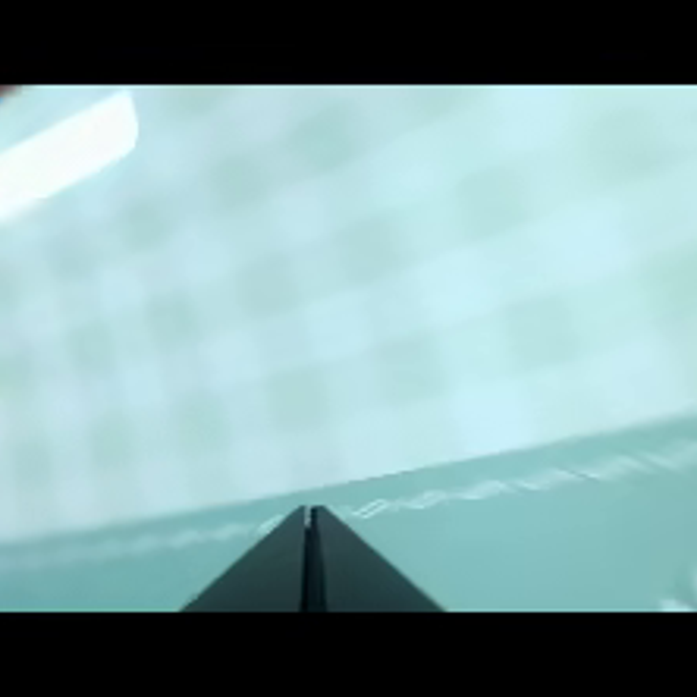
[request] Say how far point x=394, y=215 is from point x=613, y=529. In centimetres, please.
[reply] Somewhere around 22.9 centimetres.
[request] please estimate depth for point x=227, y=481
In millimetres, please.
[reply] Roughly 494 millimetres.
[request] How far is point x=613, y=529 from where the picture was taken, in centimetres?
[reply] Roughly 40.2 centimetres from the viewpoint.
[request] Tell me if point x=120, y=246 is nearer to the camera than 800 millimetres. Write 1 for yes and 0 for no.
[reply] 1
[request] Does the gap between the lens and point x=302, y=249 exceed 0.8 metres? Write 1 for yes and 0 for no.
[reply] 0
